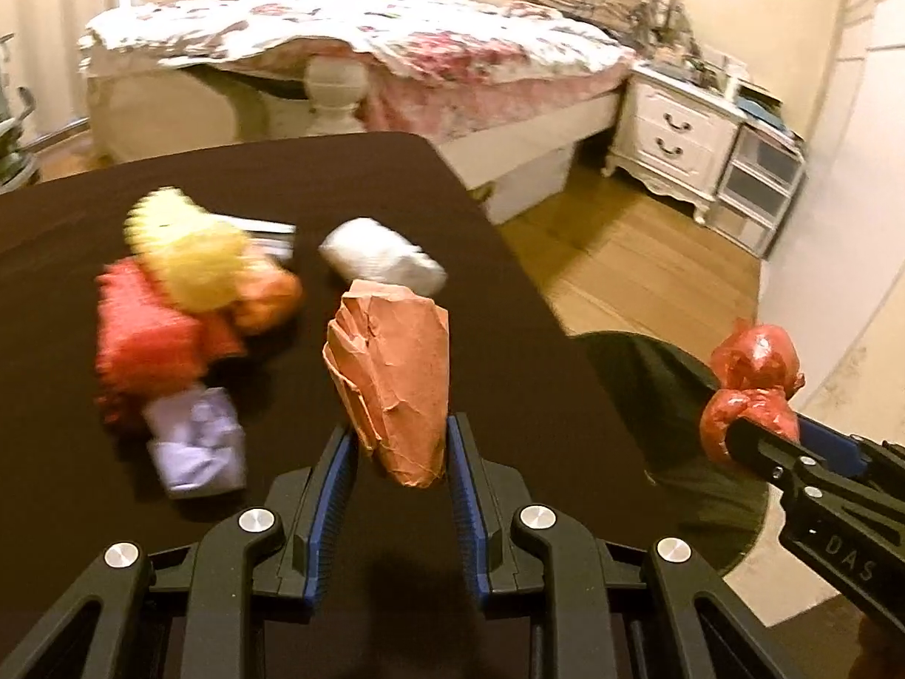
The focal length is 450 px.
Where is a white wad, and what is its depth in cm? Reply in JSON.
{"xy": [383, 262], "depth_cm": 21.9}
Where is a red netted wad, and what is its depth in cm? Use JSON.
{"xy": [143, 342], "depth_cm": 15.3}
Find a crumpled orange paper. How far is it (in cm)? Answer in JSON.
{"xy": [393, 372], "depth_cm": 10.9}
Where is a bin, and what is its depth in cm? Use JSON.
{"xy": [637, 372], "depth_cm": 41.3}
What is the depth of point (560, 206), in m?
1.544
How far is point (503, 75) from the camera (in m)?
0.862
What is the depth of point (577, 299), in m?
1.181
